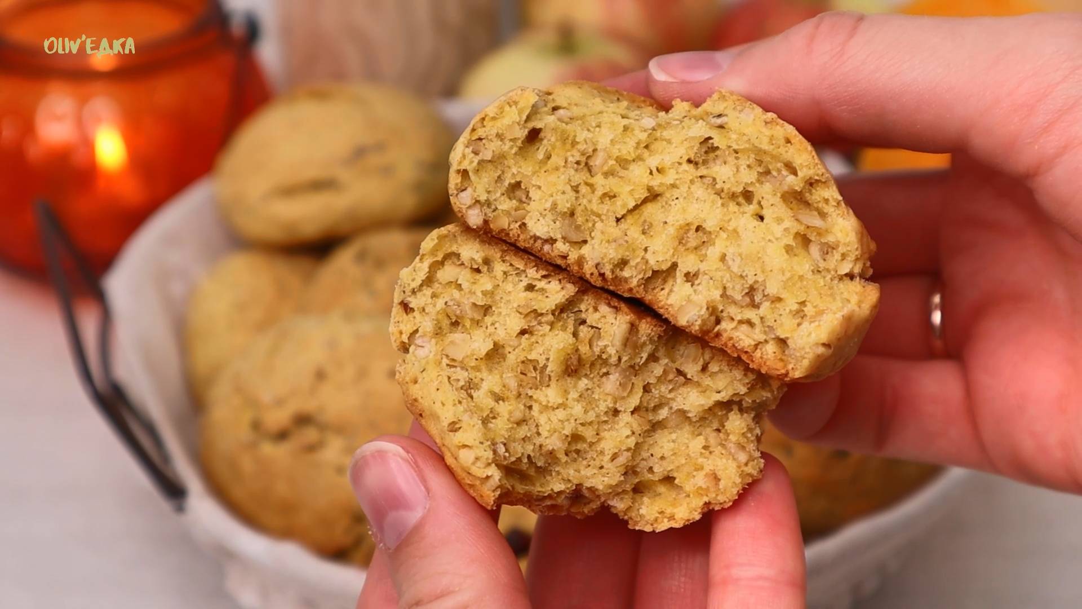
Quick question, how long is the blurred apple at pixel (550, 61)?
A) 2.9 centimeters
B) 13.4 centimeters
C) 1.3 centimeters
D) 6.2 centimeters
D) 6.2 centimeters
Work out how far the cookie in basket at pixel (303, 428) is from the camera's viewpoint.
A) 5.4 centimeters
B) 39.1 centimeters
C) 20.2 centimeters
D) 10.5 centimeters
B) 39.1 centimeters
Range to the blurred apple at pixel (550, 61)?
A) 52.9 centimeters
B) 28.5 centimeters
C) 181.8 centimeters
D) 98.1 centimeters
A) 52.9 centimeters
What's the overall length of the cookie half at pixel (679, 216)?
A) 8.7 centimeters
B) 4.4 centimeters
A) 8.7 centimeters
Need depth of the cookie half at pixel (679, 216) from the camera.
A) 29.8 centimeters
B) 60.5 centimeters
A) 29.8 centimeters
